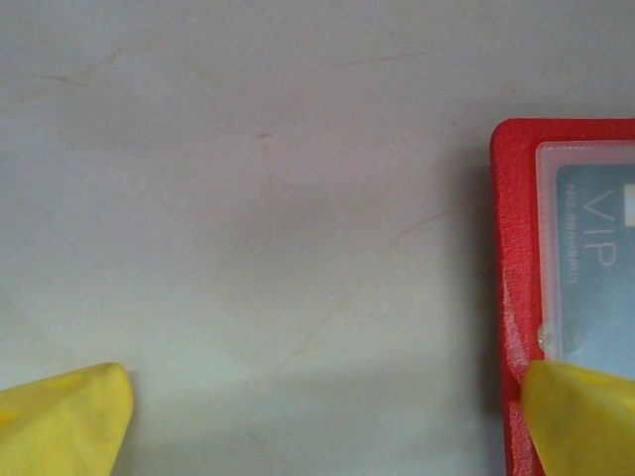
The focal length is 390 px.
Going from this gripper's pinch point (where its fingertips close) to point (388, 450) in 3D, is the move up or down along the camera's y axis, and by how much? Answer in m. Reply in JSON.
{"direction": "down", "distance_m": 0.023}

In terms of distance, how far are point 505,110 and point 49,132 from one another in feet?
0.396

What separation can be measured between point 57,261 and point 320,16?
0.303 ft

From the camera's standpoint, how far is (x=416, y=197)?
4.19 inches

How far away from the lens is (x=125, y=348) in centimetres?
9.7

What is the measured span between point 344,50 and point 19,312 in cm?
10.6

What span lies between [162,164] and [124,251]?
24 millimetres

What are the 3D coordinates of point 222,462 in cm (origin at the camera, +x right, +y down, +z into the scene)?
(-2.5, 5.8, 10.0)

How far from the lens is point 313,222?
0.103 m

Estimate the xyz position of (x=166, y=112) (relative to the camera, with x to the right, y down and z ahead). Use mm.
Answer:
(-39, -32, 99)

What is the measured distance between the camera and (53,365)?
0.312ft

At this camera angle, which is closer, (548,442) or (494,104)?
(548,442)

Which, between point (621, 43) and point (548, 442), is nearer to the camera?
point (548, 442)

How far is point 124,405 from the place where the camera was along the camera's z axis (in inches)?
3.63

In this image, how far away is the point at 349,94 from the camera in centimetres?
10.4

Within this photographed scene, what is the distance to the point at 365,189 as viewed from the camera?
0.105m

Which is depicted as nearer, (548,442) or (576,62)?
(548,442)

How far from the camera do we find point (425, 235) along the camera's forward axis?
10.7cm

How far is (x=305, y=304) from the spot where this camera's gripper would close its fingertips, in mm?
20

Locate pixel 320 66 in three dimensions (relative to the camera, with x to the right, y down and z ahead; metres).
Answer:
(0.001, -0.045, 0.103)

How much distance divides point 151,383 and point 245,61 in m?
0.086

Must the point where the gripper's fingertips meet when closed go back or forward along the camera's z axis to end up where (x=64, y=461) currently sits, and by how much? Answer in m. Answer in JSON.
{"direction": "back", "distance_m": 0.021}

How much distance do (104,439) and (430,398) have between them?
0.081 meters

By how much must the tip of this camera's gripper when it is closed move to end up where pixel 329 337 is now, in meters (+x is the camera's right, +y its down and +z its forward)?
(0.002, -0.008, 0.010)

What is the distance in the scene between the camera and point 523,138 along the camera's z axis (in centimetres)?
9.1
